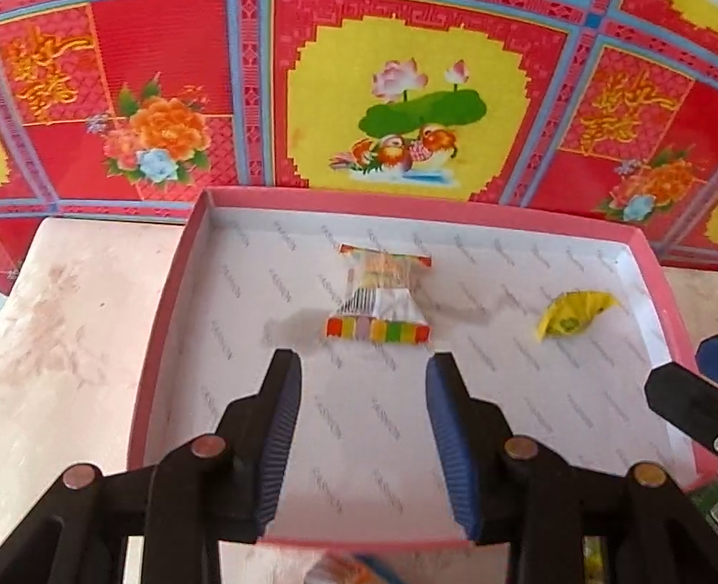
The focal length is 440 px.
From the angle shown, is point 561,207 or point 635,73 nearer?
point 635,73

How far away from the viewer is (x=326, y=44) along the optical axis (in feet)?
0.527

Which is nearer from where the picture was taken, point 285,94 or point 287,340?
point 285,94

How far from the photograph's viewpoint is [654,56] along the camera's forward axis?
152 mm

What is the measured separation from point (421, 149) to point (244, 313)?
0.122 metres

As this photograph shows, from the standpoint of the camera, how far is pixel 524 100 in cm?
18.2

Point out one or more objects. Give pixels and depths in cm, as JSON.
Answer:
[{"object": "shallow pink-rimmed box", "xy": [661, 292], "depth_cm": 22.6}, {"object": "yellow wrapped snack", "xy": [575, 315], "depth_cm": 21.0}]

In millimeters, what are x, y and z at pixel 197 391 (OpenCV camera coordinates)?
(-76, 48, 193)

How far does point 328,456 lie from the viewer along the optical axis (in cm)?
18.6

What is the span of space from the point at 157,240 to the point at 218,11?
5.56 inches

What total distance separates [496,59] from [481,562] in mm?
223

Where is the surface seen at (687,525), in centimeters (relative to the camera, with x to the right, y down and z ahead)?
(5.5, 4.2, 5.1)

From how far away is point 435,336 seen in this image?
0.225 metres

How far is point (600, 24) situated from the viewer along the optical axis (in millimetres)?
143

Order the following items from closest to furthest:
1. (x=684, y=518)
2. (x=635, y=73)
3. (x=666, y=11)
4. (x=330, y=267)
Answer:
1. (x=684, y=518)
2. (x=666, y=11)
3. (x=635, y=73)
4. (x=330, y=267)

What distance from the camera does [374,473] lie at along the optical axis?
183mm

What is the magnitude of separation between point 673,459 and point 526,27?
0.790 ft

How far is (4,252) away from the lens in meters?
0.267
